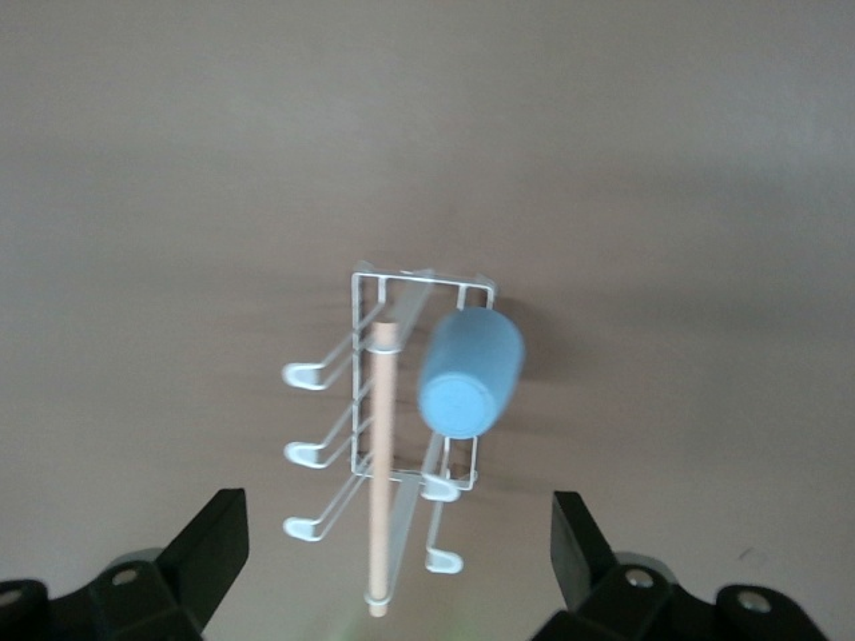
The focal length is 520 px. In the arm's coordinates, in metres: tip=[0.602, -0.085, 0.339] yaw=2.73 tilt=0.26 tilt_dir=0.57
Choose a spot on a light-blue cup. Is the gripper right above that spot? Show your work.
Light-blue cup: pixel (476, 353)
Spot straight below the gripper: (473, 284)
Error right in the image ≈ 0.011 m
Error up in the image ≈ -0.020 m
Image right, in the arm's axes = (cos(yaw), sin(yaw)) = (cos(2.73), sin(2.73)) = (-0.916, 0.400)
Image up, in the arm's axes = (-sin(yaw), cos(yaw)) = (-0.400, -0.916)
Move = error right * image right + error up * image up = 0.011 * (-0.916, 0.400) + (-0.020) * (-0.400, -0.916) = (-0.002, 0.023) m
Goal = tip + move = (0.602, -0.085) + (-0.002, 0.023) = (0.600, -0.062) m
Distance to move = sqrt((-0.002)^2 + 0.023^2) = 0.023 m
Lined up (within 0.02 m)? 0.023 >= 0.02, so no
